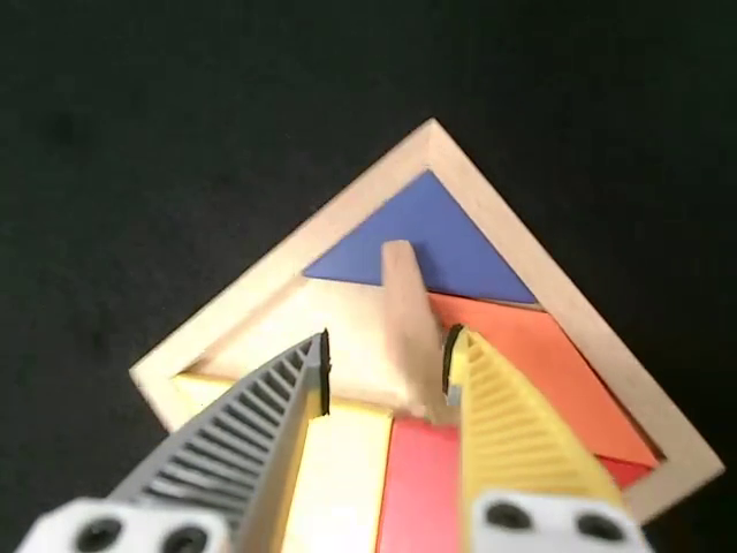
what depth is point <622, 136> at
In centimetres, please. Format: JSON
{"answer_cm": 14.8}
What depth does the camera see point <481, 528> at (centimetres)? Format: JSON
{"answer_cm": 7.1}
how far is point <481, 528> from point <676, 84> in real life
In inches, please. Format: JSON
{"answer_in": 5.3}
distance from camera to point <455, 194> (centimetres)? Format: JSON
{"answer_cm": 15.6}
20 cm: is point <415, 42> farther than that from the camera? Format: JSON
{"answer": false}
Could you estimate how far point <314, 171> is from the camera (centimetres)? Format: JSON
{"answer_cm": 16.5}
